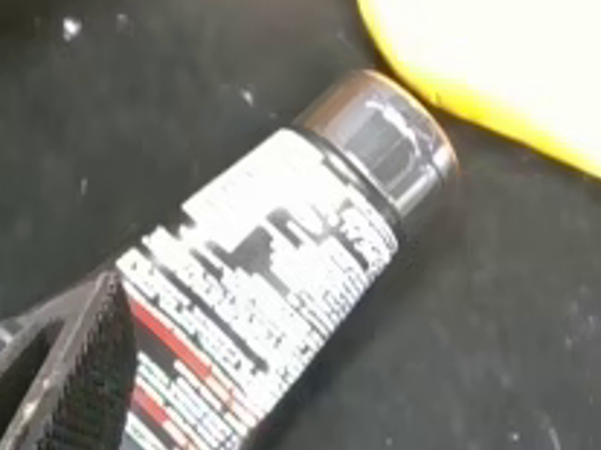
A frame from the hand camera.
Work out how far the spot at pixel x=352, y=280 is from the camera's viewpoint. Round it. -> about 26 cm
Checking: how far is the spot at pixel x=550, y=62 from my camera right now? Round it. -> about 30 cm
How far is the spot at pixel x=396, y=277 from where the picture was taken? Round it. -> about 29 cm
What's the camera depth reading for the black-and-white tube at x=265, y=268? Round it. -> about 26 cm
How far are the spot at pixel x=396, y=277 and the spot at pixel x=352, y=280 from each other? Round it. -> about 4 cm
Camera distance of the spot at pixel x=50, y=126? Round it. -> about 29 cm
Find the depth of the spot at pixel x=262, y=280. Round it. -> about 26 cm
